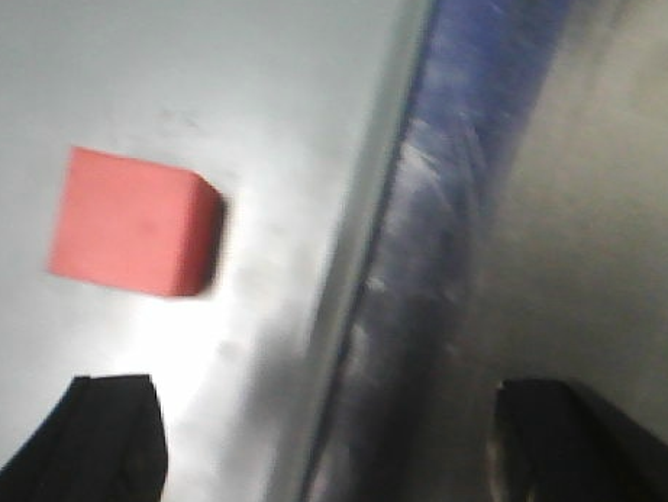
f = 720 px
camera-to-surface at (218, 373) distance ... 215 mm
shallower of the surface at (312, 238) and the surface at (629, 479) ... The surface at (629, 479)
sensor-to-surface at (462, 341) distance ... 220 mm
